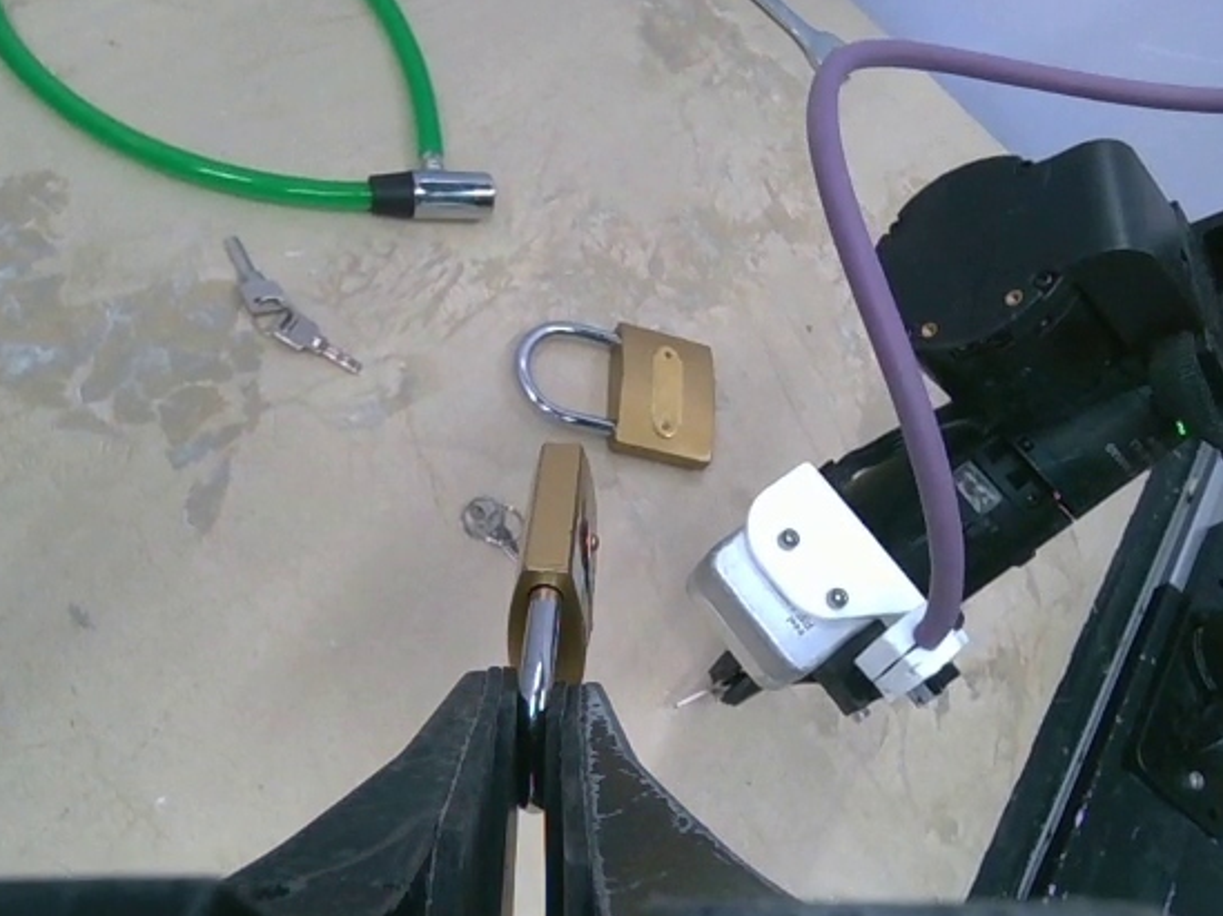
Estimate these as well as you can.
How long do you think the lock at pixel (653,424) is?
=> Around 10.0 cm, longest side.
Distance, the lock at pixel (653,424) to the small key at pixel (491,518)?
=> Roughly 9.3 cm.
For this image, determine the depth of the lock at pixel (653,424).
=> It's 45.7 cm away.
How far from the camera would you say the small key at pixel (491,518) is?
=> It's 42.4 cm away.
